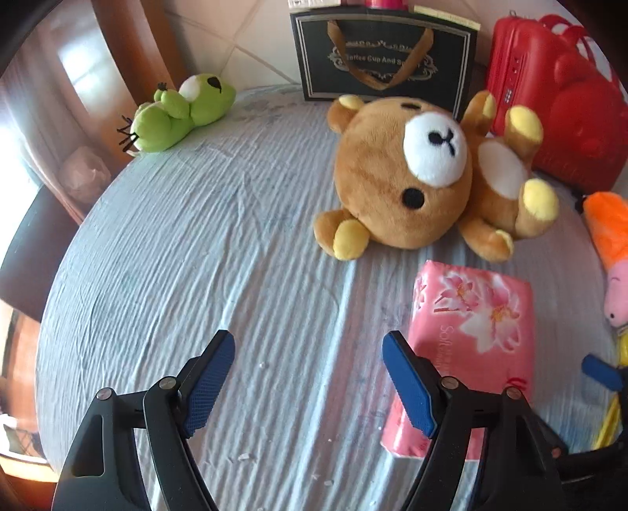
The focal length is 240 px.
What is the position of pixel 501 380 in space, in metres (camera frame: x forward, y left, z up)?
(0.090, -0.106, -0.061)

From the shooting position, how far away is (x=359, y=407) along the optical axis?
0.141 metres

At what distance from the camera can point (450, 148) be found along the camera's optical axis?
0.105 metres

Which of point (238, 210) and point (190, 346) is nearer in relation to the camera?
point (190, 346)

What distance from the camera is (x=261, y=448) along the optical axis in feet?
0.438

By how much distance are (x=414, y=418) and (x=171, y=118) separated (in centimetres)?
46.5

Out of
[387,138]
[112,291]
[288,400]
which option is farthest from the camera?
[112,291]

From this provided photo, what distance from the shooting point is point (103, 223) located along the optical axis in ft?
0.952

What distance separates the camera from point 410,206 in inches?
5.34

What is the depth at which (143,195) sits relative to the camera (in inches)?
11.60

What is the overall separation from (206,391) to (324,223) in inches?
5.40

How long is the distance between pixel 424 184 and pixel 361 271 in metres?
0.086

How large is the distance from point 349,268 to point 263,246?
7.9 cm

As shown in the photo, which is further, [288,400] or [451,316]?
[288,400]

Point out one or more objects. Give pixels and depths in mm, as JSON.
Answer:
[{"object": "green frog", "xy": [177, 114], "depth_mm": 296}, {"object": "striped cloth", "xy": [177, 256], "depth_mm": 224}, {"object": "pink tissue pack", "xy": [477, 342], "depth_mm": 104}, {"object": "brown bear", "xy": [428, 177], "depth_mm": 118}]

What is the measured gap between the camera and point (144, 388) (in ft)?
0.529

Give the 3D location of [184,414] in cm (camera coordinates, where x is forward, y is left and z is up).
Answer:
(6.1, 4.1, -4.8)

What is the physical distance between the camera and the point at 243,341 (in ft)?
0.570
